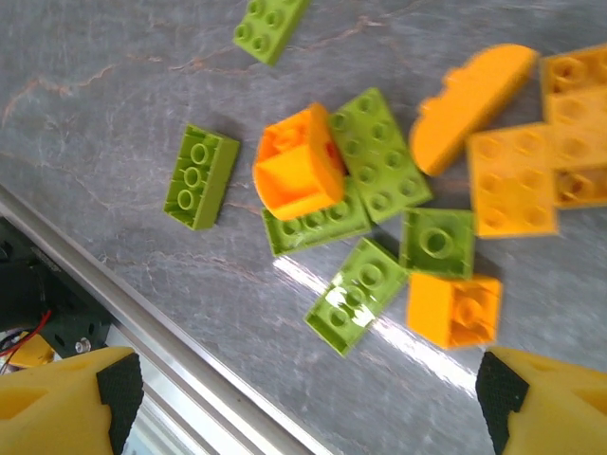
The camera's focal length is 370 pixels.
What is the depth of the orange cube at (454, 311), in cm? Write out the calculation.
Real span ≈ 4.3 cm
Edges: (408, 310), (499, 313)
Span in pixels = √((499 - 408)² + (313 - 310)²) = 91 px
Depth = focal length · real span / span in pixels = 370 · 4.3 / 91 = 17.5 cm
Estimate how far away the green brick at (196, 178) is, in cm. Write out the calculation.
Real span ≈ 3.7 cm
Edges: (175, 171), (225, 188)
Span in pixels = √((225 - 175)² + (188 - 171)²) = 53 px
Depth = focal length · real span / span in pixels = 370 · 3.7 / 53 = 25.8 cm
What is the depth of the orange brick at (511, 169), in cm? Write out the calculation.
Real span ≈ 4.8 cm
Edges: (509, 128), (515, 235)
Span in pixels = √((515 - 509)² + (235 - 128)²) = 107 px
Depth = focal length · real span / span in pixels = 370 · 4.8 / 107 = 16.6 cm
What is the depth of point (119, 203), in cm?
30.9
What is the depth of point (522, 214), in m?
0.161
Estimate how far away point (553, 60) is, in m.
0.154
